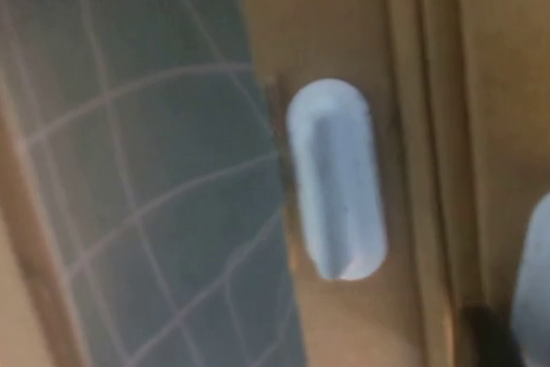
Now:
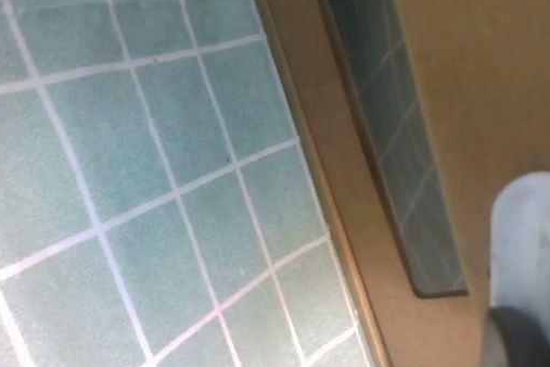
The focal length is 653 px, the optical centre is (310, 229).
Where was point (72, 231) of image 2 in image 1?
out of view
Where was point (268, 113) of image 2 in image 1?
out of view
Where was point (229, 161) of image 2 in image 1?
out of view
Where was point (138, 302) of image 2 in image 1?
out of view
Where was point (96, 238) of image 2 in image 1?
out of view
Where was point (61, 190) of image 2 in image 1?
out of view
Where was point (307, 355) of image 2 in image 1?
out of view
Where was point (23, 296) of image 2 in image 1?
out of view
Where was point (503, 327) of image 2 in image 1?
on the gripper
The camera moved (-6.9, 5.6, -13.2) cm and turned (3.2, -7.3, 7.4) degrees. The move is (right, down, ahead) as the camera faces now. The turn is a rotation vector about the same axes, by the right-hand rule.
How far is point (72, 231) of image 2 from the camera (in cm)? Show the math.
Match in image 1: out of view, so can't triangulate
Depth ≈ 20.7 cm
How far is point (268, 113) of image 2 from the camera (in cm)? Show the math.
Match in image 1: out of view, so can't triangulate
Depth ≈ 30.4 cm
